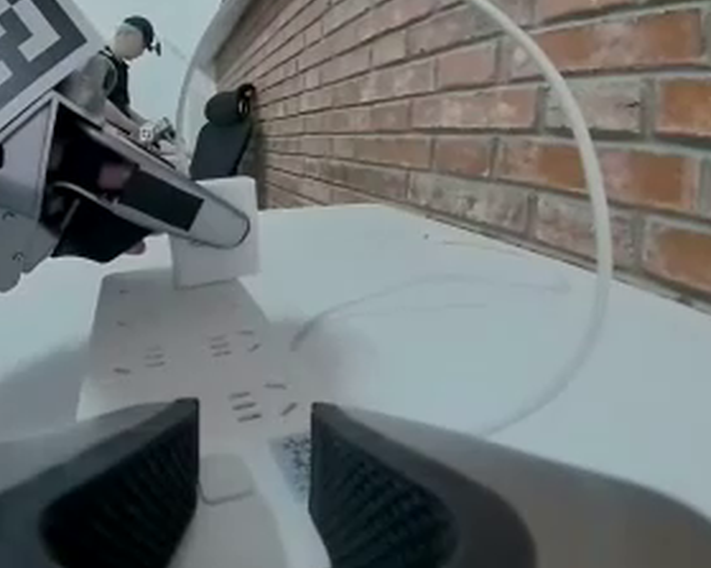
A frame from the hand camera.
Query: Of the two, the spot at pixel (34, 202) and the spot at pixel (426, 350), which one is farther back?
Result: the spot at pixel (426, 350)
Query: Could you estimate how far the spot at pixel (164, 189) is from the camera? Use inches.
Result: 6.9 inches
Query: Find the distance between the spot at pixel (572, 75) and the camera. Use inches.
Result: 14.0 inches
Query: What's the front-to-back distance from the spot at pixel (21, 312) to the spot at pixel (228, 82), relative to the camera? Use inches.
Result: 67.6 inches
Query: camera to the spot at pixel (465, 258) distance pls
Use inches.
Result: 16.5 inches
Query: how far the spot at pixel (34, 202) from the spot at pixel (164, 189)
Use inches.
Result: 2.6 inches
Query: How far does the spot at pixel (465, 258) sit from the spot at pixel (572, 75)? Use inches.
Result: 8.6 inches
